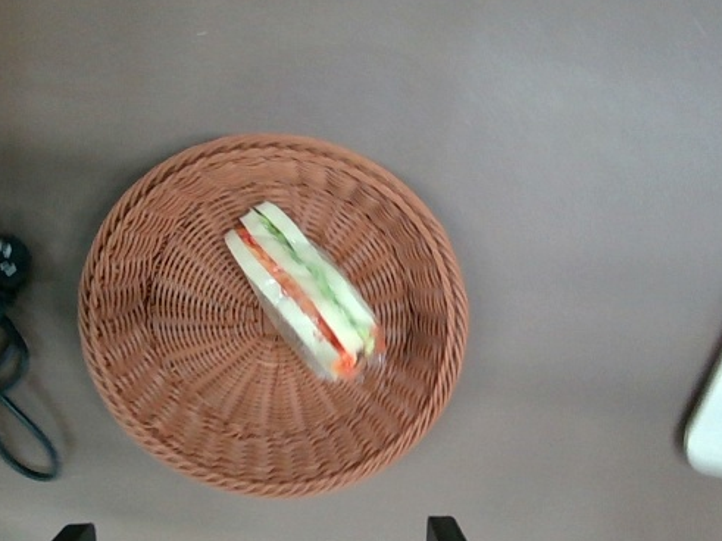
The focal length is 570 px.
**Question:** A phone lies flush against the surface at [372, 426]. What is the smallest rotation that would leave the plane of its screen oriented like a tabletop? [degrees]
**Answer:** Approx. 48°

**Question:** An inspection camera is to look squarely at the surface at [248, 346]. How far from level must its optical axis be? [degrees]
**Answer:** Approx. 87°

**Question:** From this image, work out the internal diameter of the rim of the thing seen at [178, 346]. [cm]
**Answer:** Approx. 27.3 centimetres

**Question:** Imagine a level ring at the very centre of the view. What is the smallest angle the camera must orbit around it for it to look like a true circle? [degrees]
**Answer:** Approx. 15°

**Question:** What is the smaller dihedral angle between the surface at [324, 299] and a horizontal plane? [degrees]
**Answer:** Approx. 46°

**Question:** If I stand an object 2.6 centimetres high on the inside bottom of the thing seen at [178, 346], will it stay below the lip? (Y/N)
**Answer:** Y

